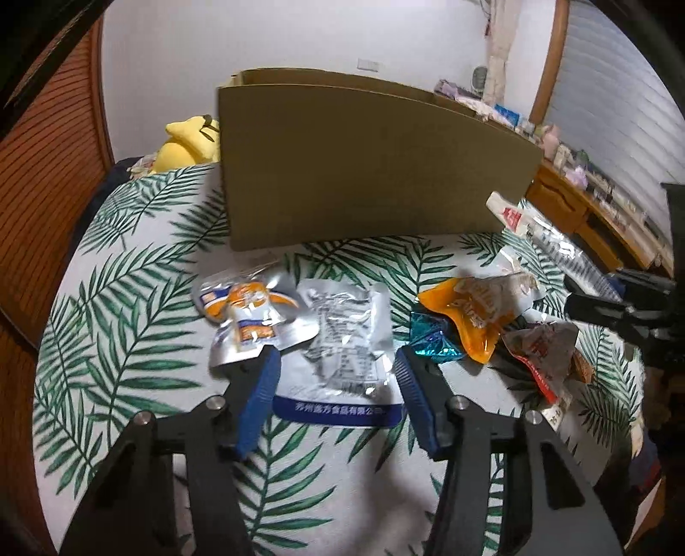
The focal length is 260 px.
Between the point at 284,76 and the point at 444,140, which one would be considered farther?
the point at 284,76

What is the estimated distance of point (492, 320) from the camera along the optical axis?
16.6 centimetres

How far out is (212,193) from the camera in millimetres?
247

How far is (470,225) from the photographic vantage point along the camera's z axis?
253 millimetres

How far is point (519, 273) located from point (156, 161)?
89.1cm

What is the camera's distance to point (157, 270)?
167 mm

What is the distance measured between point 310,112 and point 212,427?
0.515ft

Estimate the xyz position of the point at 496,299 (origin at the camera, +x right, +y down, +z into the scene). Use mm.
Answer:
(120, 12, 177)

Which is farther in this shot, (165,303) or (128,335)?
(165,303)

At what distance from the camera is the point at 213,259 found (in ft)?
0.603

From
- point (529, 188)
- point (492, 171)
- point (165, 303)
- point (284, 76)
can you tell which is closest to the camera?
point (165, 303)

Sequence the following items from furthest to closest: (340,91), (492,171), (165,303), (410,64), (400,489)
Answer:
(410,64) → (492,171) → (165,303) → (340,91) → (400,489)

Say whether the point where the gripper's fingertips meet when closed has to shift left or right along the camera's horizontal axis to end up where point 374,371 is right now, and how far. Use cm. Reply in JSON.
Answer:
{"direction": "right", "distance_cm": 1.9}

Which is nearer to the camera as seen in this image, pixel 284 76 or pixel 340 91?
pixel 340 91

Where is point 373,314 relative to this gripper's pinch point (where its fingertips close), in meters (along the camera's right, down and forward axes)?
(0.020, -0.017, 0.026)

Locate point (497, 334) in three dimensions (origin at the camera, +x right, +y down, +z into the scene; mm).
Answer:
(111, 36, 160)

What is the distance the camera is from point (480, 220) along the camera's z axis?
9.90 inches

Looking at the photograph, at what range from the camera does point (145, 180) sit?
0.255 meters

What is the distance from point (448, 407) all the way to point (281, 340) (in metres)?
0.091

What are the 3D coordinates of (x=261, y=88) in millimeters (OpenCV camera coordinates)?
(-42, -105, 109)

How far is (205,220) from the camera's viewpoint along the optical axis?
0.214 metres

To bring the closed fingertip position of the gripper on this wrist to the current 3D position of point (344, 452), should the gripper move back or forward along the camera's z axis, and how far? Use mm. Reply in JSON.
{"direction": "back", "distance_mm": 19}

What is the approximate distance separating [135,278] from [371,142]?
20.1cm

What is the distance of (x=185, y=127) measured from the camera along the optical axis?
0.597 m

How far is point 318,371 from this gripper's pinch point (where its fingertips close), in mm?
15

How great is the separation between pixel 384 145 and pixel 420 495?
0.211m

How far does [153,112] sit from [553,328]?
84.86 inches
